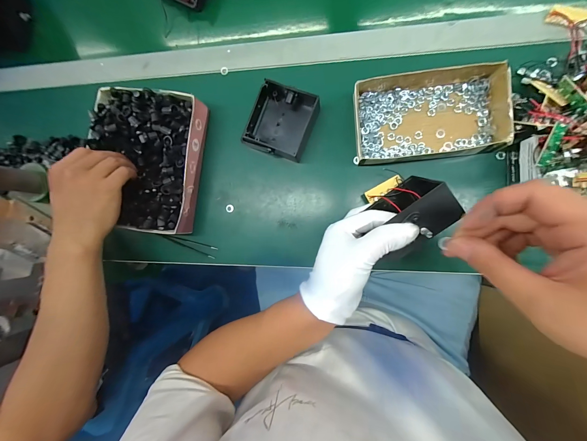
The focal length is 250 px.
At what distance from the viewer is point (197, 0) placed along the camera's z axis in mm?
382

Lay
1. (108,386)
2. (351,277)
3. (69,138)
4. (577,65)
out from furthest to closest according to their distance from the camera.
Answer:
(108,386) > (69,138) > (577,65) > (351,277)

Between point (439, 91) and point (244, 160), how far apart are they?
0.286 meters

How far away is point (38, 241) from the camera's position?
14.39 inches

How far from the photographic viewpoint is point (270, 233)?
1.220 feet

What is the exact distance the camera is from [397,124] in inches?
13.41

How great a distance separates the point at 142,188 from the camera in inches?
14.91

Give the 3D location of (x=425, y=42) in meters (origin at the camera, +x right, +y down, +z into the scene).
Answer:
(0.181, -0.245, 0.339)

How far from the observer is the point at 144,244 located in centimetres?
40.5

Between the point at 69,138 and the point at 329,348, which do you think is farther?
the point at 69,138

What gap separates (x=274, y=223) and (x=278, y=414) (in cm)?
22.5

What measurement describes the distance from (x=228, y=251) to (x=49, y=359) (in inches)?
9.09

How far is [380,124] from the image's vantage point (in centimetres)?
34.2

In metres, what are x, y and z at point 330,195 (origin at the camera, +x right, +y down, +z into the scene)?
(0.055, -0.036, 0.366)

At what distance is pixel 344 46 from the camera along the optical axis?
1.151 feet

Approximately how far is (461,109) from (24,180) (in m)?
0.616

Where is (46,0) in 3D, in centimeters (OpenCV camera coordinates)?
(-49.9, -44.4, 49.8)

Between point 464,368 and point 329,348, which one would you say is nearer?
point 329,348

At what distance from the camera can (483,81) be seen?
0.319 m

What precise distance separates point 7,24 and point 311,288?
0.648 meters

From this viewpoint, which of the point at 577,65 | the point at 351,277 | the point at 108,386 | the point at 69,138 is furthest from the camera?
the point at 108,386

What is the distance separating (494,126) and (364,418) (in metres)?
0.362

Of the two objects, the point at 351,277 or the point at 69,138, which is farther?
the point at 69,138
